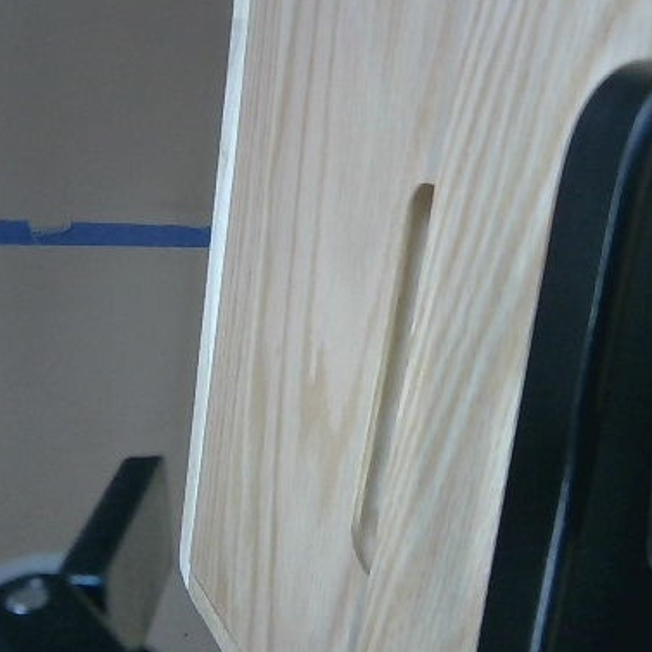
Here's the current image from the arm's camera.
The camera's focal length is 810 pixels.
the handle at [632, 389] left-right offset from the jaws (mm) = 36 right
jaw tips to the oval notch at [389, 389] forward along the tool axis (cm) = 8.0
